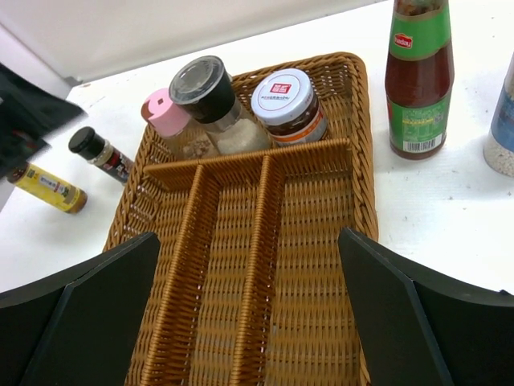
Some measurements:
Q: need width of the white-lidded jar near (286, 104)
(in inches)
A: around 2.3 in
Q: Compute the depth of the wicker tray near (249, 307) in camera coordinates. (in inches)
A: around 10.4 in
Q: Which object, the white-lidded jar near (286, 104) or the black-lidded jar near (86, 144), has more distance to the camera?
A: the black-lidded jar
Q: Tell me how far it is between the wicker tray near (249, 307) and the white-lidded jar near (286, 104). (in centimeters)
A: around 18.2 cm
